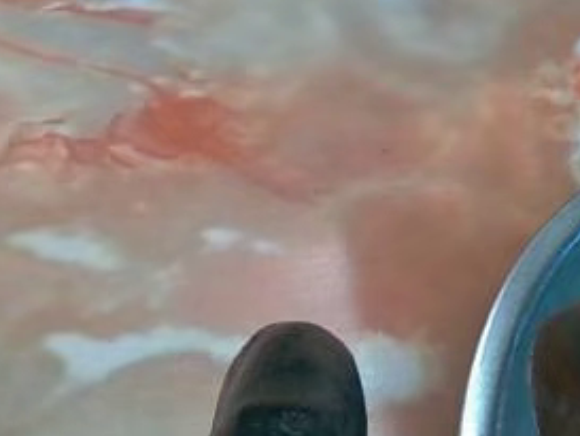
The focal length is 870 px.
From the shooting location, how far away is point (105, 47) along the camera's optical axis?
0.23 m

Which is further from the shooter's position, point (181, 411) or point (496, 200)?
point (496, 200)

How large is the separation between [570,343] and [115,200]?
0.13 meters

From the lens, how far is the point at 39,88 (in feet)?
0.73

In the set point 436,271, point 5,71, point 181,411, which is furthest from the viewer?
point 5,71

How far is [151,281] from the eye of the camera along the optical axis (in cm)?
18.1

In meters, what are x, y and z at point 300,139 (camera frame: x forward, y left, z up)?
(0.215, -0.003, 0.019)

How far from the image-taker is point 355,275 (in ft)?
0.61

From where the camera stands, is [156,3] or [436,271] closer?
[436,271]

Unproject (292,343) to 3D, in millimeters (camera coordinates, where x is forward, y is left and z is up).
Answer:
(100, 0, -15)

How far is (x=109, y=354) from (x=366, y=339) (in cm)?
5.0

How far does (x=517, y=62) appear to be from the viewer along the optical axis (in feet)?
0.81

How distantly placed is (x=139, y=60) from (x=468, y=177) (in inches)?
3.53

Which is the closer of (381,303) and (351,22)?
(381,303)

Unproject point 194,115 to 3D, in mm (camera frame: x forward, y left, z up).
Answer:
(218, 23, 24)

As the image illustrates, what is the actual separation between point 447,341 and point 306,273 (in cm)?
3.3

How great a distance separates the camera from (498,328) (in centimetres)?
13.9

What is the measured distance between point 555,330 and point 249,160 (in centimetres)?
12.5

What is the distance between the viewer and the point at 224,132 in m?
0.21

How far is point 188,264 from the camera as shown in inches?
7.26

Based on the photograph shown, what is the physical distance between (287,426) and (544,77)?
193 mm

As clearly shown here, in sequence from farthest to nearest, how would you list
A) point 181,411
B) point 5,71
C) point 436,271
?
point 5,71 → point 436,271 → point 181,411

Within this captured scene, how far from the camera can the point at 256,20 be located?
0.25m
